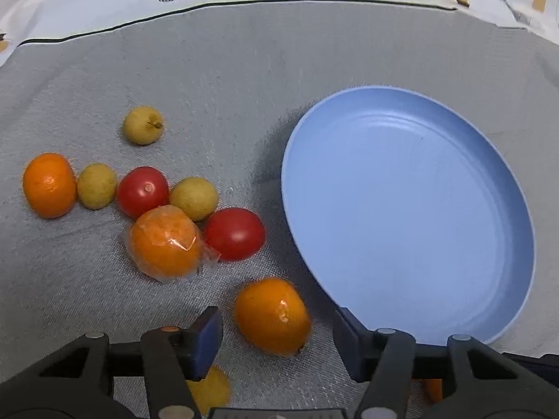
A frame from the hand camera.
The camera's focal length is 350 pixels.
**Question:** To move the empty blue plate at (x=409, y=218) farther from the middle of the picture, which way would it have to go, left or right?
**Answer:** Right.

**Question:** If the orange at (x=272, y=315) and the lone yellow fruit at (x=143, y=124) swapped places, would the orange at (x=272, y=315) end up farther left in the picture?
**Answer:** Yes.

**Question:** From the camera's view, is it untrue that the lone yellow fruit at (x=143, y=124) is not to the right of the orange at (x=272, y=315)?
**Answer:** No.

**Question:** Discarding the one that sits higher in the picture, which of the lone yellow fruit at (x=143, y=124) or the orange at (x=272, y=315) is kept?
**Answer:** The orange.

